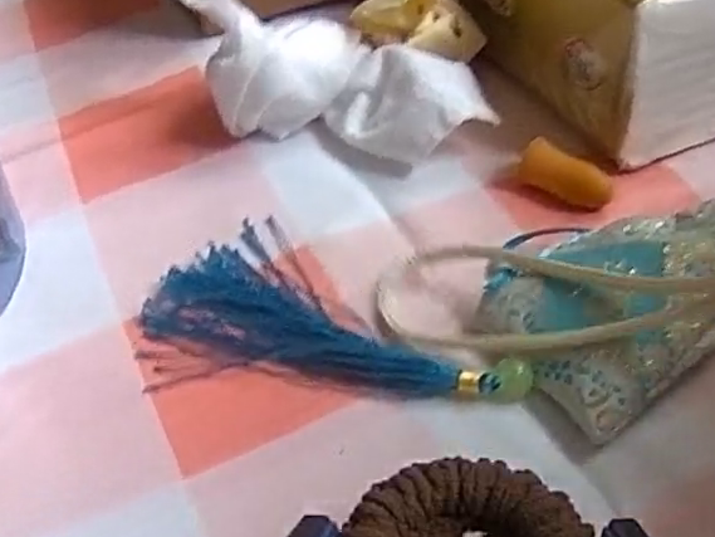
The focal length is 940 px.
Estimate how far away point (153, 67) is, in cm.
32.8
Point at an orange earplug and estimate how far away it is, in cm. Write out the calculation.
Location: (548, 166)
Opposite edges: (521, 154), (609, 201)
Size in pixels = √((609 − 521)² + (201 − 154)²) = 100 px
Actual size ≈ 2.9 cm
Distance from the camera = focal length × actual size ÷ size in pixels = 940 × 2.9 ÷ 100 = 27.3 cm
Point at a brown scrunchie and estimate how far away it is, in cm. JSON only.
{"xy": [436, 502], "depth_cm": 15.4}
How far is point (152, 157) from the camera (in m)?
0.290
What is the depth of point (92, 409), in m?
0.220
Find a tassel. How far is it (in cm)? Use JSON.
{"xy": [234, 308], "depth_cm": 24.1}
